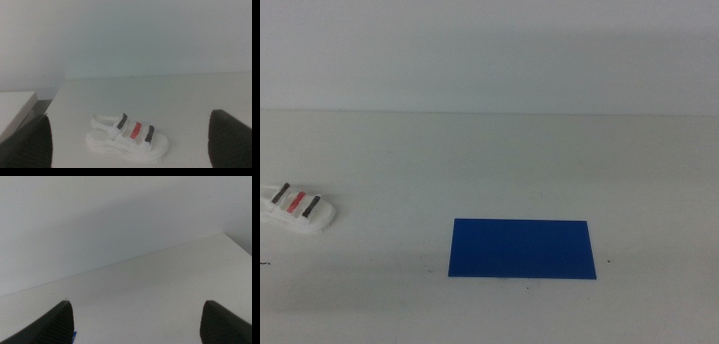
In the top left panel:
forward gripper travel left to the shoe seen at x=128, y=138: 21 cm
